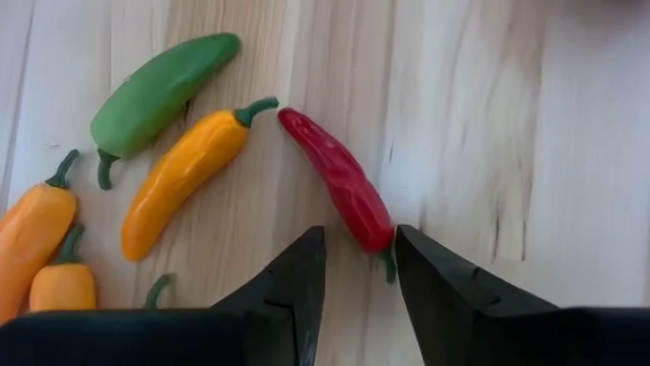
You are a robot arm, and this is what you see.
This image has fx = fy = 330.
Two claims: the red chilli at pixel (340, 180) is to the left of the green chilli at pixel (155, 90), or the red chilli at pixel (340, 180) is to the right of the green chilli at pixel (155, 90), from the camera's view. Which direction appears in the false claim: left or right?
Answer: Left.
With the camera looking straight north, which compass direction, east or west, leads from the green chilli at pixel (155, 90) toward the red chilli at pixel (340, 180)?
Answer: East.
